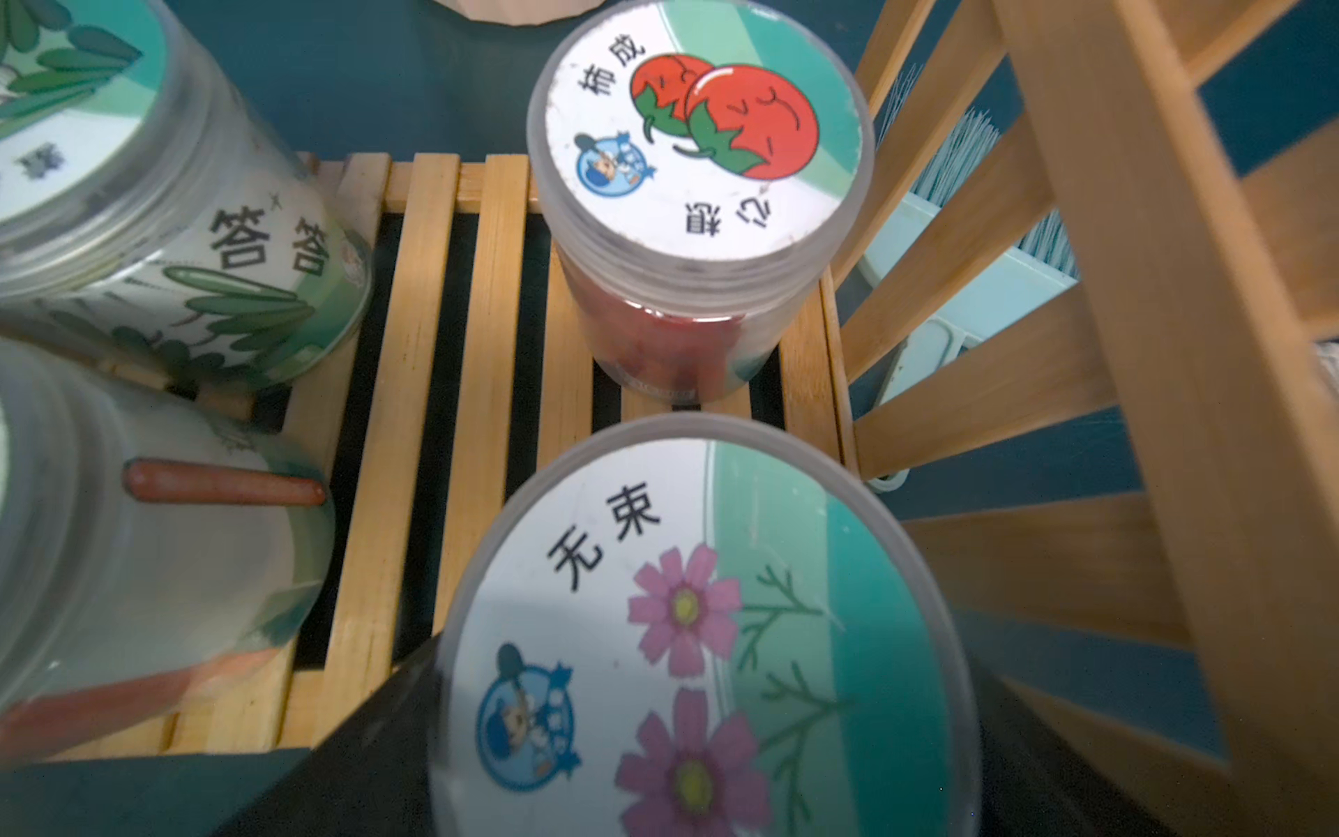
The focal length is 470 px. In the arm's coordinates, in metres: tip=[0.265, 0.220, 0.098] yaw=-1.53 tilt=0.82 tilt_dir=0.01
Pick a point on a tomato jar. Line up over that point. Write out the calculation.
Tomato jar: pixel (699, 137)
Spot straight below the gripper: (672, 661)
Offset right in the picture ≈ 0.004 m
Offset up in the picture ≈ 0.106 m
Picture right, in the arm's axes = (cos(yaw), sin(yaw)) = (cos(-1.53), sin(-1.53)) = (0.041, -0.999)
Picture up, in the arm's axes = (-sin(yaw), cos(yaw)) = (0.999, 0.041)
Move = offset right * picture right + offset up * picture up = 0.004 * (0.041, -0.999) + 0.106 * (0.999, 0.041) = (0.106, 0.000) m
Target = tip + move = (0.265, 0.220) + (0.106, 0.000) = (0.371, 0.220) m
Distance to move = sqrt(0.106^2 + 0.000^2) = 0.106 m
Lined up already (within 0.02 m)? 0.106 >= 0.02, so no
